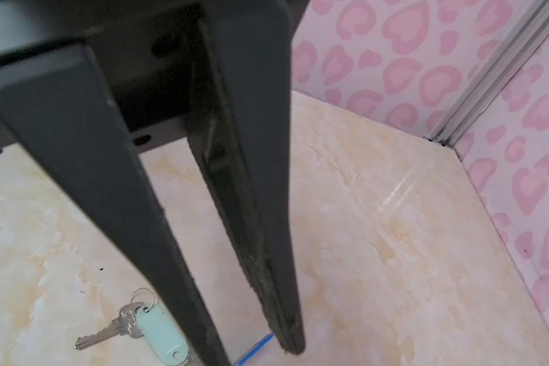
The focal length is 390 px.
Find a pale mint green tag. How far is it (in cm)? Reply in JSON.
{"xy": [164, 337], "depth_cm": 28.5}
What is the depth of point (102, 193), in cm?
7.8
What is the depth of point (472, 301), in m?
0.453
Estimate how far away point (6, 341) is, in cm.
24.6
